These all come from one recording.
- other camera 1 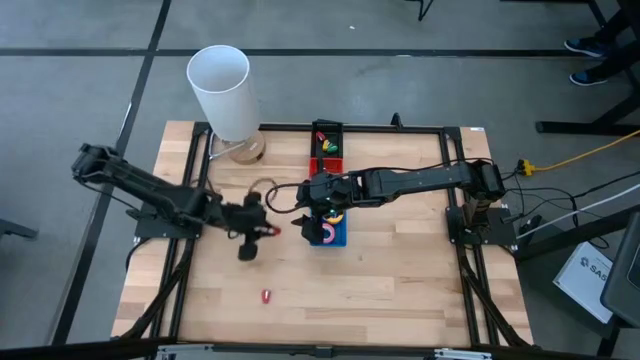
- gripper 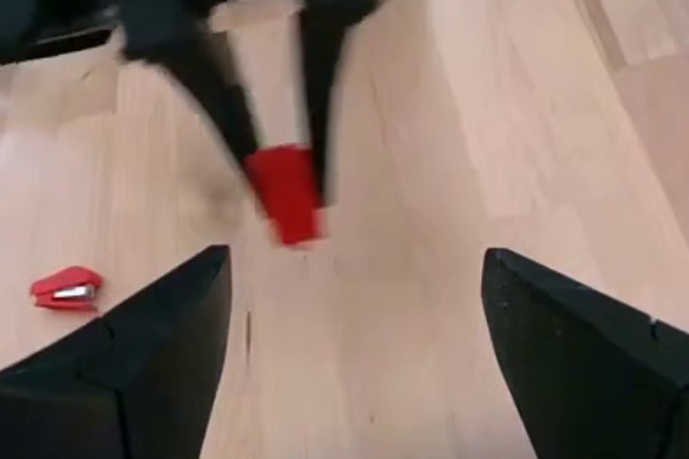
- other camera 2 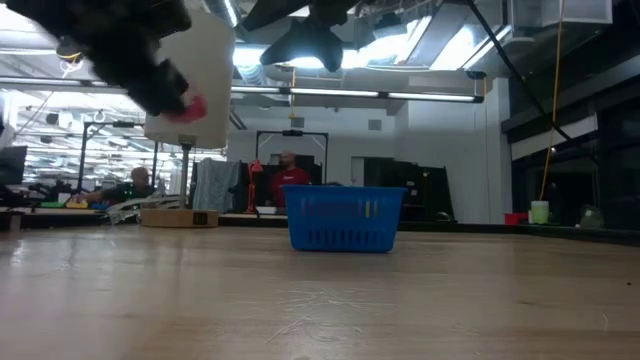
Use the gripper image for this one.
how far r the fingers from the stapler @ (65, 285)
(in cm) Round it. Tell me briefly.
approx 28 cm
